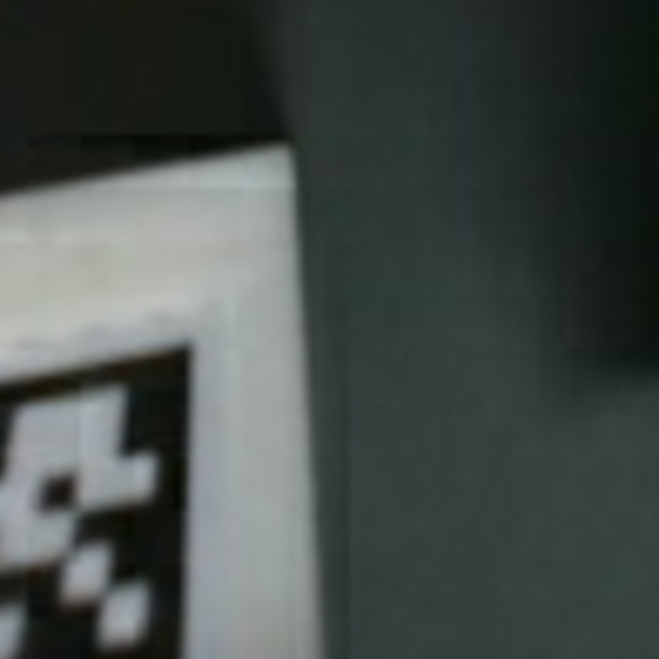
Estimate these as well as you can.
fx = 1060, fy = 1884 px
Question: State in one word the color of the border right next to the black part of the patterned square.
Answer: White

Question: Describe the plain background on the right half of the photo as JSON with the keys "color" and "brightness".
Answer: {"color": "dark grey-green", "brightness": "dim"}

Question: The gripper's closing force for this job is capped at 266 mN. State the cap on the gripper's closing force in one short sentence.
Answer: The closing force is capped at 266 mN.

Question: what's the real distance the spot at pixel (x=460, y=642) to the black-and-white square tag marker near (x=50, y=548)
Answer in centimeters.
Answer: It's about 4.4 centimetres.

Question: I want to know how far the spot at pixel (x=366, y=366) is from the spot at pixel (x=561, y=339). Answer in centimeters.
Answer: Roughly 1.8 centimetres in a straight line.

Question: What is the distance between the camera and the black-and-white square tag marker near (x=50, y=548)? Answer in centimeters.
Answer: It's 8.4 centimetres away.

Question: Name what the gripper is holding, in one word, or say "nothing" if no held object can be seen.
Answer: Nothing

Question: Looking at this photo, what's the depth of the spot at pixel (x=561, y=339)? Answer in centimeters.
Answer: I'd say 10.0 centimetres.

